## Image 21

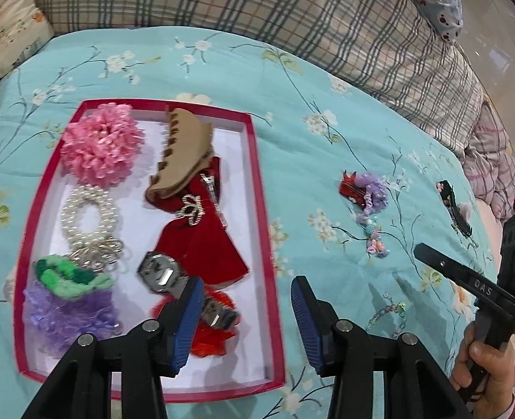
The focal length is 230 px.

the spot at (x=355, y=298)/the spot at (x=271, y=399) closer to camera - The spot at (x=271, y=399)
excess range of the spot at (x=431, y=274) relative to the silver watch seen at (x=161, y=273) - 11.8 cm
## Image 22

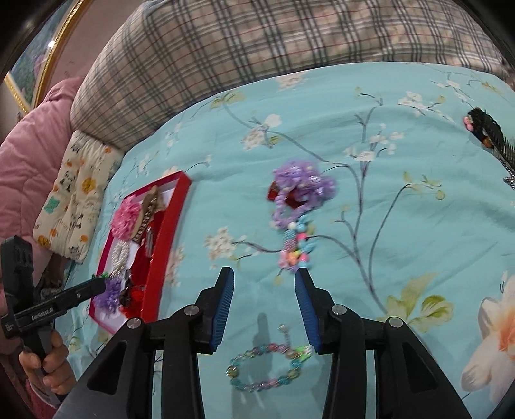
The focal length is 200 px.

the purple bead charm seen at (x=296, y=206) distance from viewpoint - 21.5 cm
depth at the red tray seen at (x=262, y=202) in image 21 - 21.2 cm
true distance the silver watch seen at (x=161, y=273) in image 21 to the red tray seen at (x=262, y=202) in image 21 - 10.8 cm
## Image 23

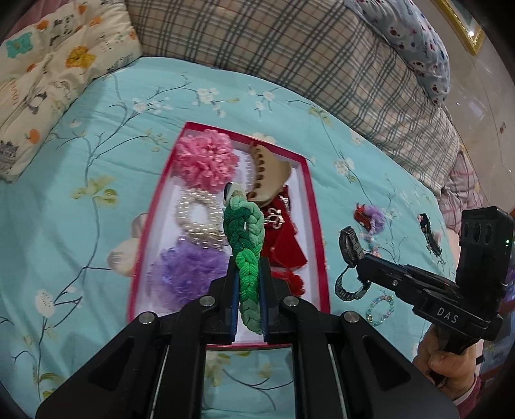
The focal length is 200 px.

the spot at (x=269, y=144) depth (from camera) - 31.1 cm
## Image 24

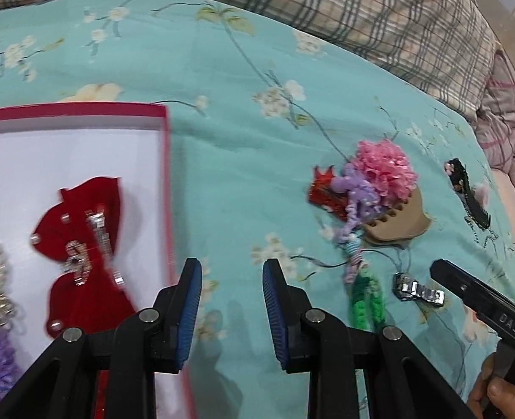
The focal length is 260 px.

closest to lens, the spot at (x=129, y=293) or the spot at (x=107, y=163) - The spot at (x=129, y=293)
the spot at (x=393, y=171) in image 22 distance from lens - 16.7 cm
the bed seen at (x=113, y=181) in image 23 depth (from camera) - 20.8 cm
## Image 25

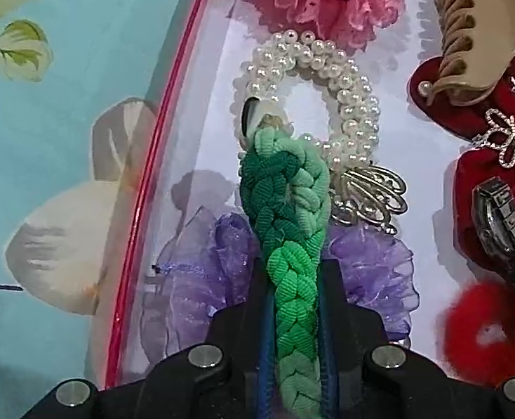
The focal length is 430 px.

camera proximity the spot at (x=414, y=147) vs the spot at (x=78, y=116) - The spot at (x=78, y=116)
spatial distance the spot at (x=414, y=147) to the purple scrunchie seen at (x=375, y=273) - 7.4 cm
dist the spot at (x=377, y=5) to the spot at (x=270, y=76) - 5.5 cm
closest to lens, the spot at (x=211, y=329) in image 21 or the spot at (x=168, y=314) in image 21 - The spot at (x=168, y=314) in image 21
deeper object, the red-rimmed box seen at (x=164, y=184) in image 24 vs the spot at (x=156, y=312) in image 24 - The red-rimmed box seen at (x=164, y=184) in image 24
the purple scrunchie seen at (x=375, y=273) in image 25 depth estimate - 12.8 cm
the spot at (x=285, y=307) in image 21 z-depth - 19.7 cm
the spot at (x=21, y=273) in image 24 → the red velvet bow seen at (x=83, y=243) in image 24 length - 6.4 cm
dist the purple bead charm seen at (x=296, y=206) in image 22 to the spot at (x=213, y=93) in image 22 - 35.9 cm
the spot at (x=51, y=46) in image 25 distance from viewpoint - 14.2 cm
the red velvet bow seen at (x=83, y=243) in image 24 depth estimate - 14.2 cm
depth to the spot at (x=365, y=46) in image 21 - 36.9 cm
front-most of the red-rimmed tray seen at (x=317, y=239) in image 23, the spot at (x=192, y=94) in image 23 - The red-rimmed tray seen at (x=317, y=239) in image 23
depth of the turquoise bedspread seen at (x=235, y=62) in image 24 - 26.6 cm
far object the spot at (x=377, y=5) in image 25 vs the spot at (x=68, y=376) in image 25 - The spot at (x=377, y=5) in image 25
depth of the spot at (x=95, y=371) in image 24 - 5.9 cm
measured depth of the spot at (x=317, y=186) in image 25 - 11.1 cm
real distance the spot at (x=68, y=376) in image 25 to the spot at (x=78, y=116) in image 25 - 8.5 cm
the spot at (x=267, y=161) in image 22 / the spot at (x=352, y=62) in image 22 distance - 29.3 cm
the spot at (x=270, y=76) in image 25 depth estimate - 15.8 cm
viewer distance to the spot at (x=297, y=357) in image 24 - 6.9 cm
